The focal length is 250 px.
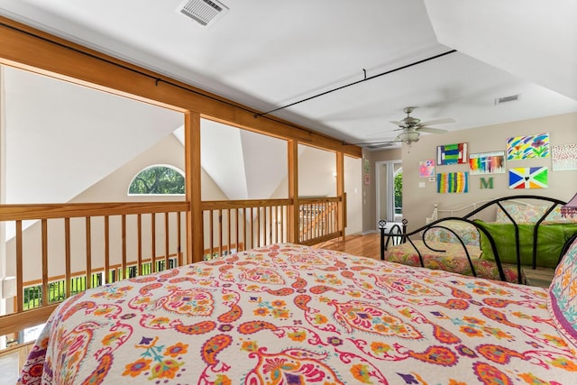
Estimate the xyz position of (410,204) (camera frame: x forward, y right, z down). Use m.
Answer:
(5.40, 2.68, 0.26)

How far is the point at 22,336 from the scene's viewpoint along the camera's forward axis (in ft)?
11.7

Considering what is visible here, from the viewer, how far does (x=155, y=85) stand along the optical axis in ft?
8.46

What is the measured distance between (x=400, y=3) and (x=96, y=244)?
593cm

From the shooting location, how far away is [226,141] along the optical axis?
4.60 metres

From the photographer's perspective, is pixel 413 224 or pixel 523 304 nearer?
pixel 523 304

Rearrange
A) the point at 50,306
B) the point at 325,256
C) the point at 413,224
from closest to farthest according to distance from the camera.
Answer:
the point at 325,256
the point at 50,306
the point at 413,224

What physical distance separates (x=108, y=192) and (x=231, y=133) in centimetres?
287

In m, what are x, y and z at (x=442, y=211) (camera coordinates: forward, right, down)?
(4.98, 3.12, 0.38)

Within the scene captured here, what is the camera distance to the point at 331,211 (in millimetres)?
5637

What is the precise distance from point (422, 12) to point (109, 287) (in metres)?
2.61

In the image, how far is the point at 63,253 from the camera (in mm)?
4527

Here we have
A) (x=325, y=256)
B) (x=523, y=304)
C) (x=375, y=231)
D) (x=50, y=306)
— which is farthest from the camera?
(x=375, y=231)

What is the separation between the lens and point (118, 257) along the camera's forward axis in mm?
5094

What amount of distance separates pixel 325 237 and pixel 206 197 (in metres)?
3.25

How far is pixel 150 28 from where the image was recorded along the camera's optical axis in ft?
6.42

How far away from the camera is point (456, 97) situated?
3.35m

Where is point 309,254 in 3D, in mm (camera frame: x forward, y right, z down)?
(1726, 149, 437)

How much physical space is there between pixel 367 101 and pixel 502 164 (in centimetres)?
294

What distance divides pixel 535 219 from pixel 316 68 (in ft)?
13.5

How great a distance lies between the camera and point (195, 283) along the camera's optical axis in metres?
1.22

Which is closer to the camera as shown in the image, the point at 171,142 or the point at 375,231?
the point at 171,142

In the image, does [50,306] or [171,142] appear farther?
[171,142]
